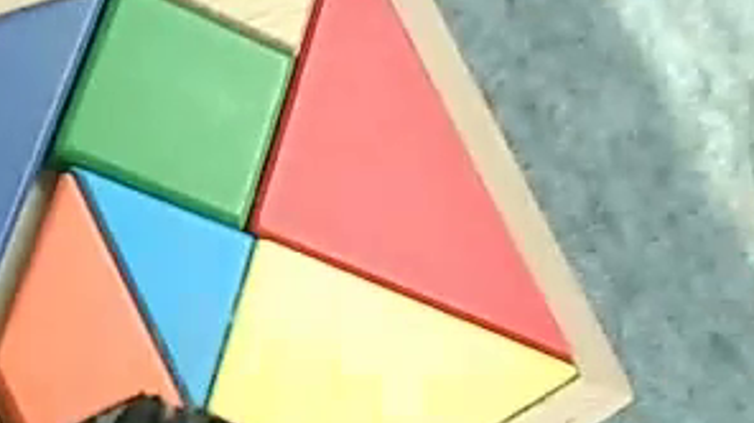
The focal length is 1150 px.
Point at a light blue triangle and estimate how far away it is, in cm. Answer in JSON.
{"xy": [171, 271], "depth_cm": 19.2}
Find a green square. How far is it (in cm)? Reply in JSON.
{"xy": [177, 98], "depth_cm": 20.1}
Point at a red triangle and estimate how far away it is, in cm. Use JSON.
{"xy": [391, 156], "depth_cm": 21.4}
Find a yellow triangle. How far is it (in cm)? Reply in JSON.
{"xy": [373, 363], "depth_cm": 20.2}
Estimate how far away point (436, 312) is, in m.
0.21
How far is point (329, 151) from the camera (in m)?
0.21
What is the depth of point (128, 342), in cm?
18.6
